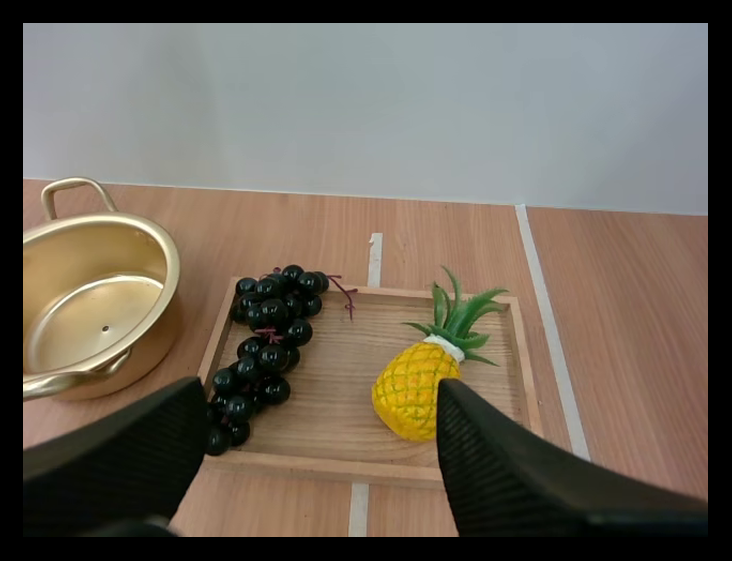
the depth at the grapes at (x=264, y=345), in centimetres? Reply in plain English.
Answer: The camera is 31.9 cm from the grapes at (x=264, y=345).
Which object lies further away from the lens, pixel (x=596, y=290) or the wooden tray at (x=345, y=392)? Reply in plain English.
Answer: That's pixel (x=596, y=290).
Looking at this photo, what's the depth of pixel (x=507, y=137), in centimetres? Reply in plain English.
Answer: 41.5 cm or so.
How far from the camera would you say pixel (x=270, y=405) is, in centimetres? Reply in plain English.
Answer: It's roughly 32.4 cm from the lens.
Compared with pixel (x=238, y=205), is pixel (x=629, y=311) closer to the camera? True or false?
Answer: true
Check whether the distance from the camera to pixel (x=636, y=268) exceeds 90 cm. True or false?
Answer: false
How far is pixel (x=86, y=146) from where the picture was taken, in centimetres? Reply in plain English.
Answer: I'd say 45.7 cm.
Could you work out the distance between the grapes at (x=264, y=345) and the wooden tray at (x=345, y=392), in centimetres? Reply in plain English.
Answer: Around 7.4 cm.
